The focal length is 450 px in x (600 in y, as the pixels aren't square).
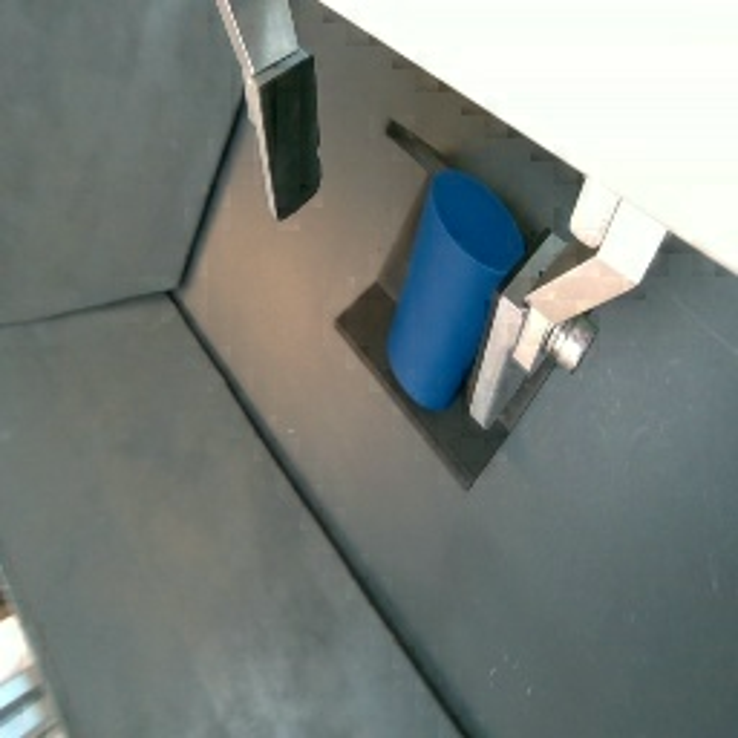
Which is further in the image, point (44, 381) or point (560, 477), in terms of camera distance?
point (44, 381)

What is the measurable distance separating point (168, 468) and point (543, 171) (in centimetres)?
33.0

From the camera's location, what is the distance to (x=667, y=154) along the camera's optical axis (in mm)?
61

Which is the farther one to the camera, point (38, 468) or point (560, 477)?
point (38, 468)

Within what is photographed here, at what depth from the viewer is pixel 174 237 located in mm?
410

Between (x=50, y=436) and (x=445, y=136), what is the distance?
376 mm

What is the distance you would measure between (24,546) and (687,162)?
1.482 ft

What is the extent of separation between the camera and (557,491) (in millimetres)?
275

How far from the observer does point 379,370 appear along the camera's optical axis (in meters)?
0.29

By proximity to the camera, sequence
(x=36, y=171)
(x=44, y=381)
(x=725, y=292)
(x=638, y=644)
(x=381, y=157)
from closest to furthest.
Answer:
(x=725, y=292) → (x=638, y=644) → (x=381, y=157) → (x=36, y=171) → (x=44, y=381)

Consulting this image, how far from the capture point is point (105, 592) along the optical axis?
0.34 metres

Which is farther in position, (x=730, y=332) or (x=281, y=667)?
(x=281, y=667)

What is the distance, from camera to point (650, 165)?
0.06 m

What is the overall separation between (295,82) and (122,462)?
0.33m

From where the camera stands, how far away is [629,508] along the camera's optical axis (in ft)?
0.84

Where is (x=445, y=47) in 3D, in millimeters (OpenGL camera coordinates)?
(15, 42, -79)

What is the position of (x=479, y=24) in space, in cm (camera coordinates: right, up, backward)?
(1.9, 4.2, -7.2)

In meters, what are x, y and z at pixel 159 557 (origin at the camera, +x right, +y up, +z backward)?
(-0.159, -0.112, -0.354)

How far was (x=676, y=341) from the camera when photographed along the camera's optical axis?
0.780ft

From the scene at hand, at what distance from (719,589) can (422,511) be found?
0.17 metres

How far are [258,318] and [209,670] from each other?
8.23 inches

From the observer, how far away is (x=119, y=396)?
1.323 ft

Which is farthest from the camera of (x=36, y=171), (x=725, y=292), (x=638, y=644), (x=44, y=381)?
(x=44, y=381)
